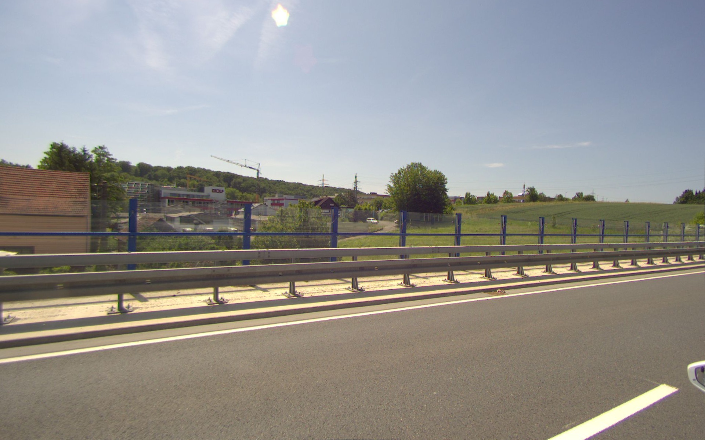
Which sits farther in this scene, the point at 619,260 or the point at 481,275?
the point at 619,260

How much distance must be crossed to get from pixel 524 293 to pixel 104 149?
83295 millimetres

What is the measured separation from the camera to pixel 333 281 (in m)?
7.44

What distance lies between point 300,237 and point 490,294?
3257 centimetres

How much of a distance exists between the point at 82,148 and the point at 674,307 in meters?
71.6

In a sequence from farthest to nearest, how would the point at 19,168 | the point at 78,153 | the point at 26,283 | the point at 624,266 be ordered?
the point at 78,153, the point at 19,168, the point at 624,266, the point at 26,283

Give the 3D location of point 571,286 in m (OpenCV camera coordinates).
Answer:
(5.20, 1.47, 8.69)

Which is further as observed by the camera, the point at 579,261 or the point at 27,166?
the point at 27,166

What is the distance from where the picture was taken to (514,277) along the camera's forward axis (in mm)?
8929

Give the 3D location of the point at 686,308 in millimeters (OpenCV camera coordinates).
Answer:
(6001, 1488, 6541)

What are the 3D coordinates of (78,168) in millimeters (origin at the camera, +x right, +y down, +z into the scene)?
(-41591, -7818, 54325)

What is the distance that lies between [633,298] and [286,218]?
34978mm

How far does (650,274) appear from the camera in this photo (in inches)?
432

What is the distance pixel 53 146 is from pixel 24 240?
62.1 feet

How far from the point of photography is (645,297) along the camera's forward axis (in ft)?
24.4

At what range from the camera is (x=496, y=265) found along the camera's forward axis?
35.0ft

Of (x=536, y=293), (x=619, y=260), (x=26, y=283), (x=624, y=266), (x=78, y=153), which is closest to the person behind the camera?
(x=26, y=283)

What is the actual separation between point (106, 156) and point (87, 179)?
89.3 ft

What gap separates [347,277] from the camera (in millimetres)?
8064

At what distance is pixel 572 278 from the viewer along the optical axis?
9.71 metres

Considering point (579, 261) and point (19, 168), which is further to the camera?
point (19, 168)

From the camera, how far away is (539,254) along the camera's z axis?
10090 mm

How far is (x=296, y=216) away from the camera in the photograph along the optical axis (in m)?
38.8
